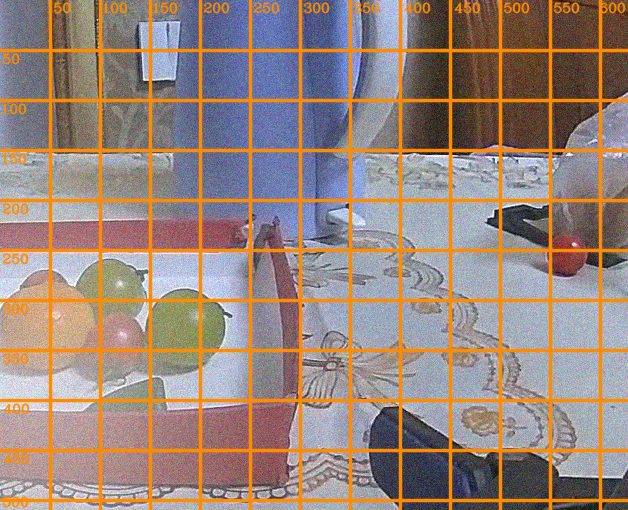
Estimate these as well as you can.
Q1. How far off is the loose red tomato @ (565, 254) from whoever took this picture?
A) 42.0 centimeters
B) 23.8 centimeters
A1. A

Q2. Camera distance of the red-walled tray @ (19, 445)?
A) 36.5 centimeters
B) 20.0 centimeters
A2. B

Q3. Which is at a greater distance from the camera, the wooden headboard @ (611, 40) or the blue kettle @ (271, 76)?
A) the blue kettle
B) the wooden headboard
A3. B

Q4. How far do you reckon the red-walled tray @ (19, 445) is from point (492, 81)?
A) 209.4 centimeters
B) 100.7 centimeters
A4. B

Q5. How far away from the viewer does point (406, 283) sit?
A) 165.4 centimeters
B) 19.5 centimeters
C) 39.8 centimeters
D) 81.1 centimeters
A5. C

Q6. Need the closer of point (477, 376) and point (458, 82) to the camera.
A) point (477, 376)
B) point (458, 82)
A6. A

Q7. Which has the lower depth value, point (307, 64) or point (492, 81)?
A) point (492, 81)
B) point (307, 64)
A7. B

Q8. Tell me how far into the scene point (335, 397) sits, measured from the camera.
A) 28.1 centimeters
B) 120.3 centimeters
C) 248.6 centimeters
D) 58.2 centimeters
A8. A

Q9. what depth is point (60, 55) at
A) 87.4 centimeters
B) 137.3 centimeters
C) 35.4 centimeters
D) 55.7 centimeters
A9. A

